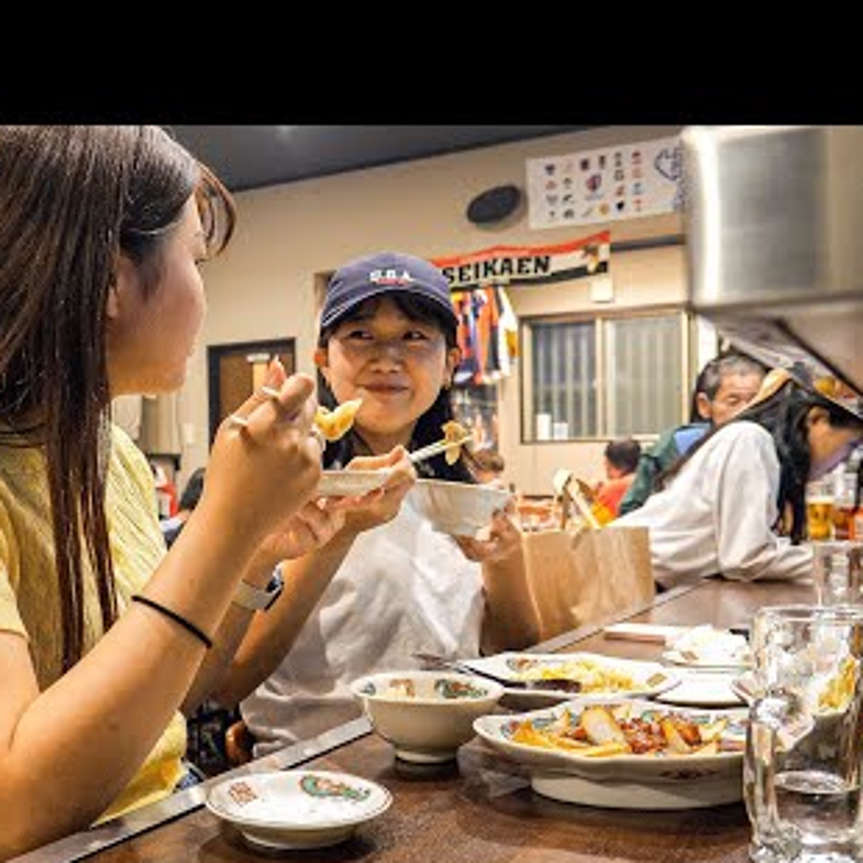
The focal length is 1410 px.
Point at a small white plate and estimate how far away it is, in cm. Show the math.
Location: (296, 805)
Edge pixels: (207, 805), (391, 805)
Span in pixels = 391 - 207 = 184 px
Actual span: about 12.8 cm
Distance from the camera = focal length * actual span / span in pixels = 1410 * 12.8 / 184 = 98.1 cm
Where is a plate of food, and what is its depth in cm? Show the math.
Location: (624, 753)
Edge pixels: (477, 733), (741, 764)
Span in pixels = sqrt((741 - 477)^2 + (764 - 733)^2) = 266 px
Actual span: about 19.4 cm
Distance from the camera = focal length * actual span / span in pixels = 1410 * 19.4 / 266 = 102.8 cm
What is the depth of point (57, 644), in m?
1.140
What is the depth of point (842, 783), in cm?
93.2
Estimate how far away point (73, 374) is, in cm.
110.4
